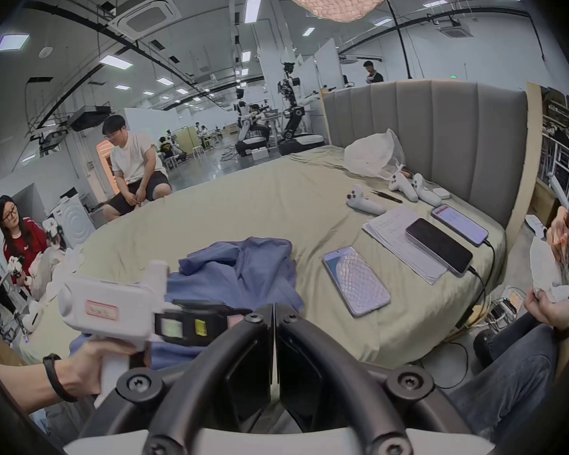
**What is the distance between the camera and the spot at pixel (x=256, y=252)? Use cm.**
40.5cm

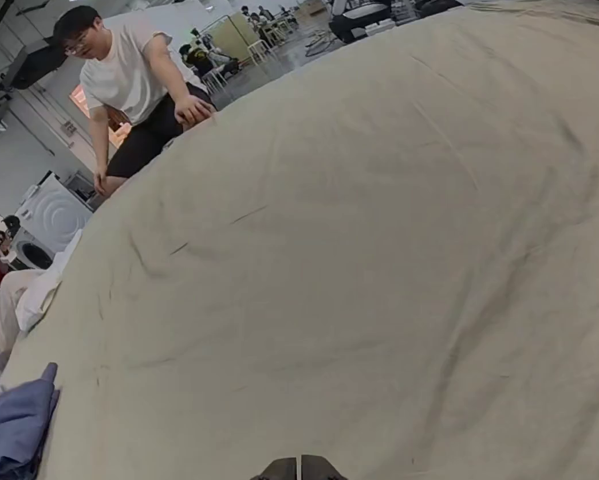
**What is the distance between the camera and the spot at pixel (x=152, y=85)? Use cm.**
127.6cm

